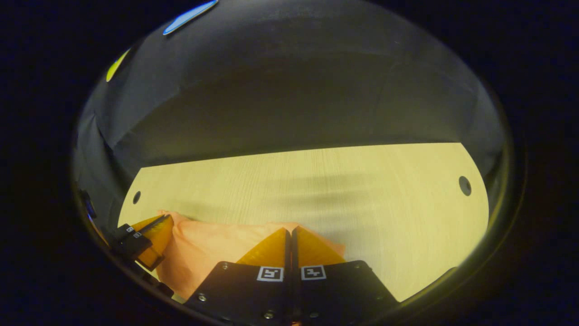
### Which is farther out, pixel <382, 75> or the shirt at pixel <212, 253>? Tell me briefly.
The shirt at pixel <212, 253> is further.

### I need the actual distance from the table at pixel <339, 190> to pixel <379, 143>, not the on-screen one. Tell me briefly.
They're about 15.3cm apart.

### Is pixel <301, 82> further away from the camera than the table at pixel <339, 190>? Return a boolean.
false

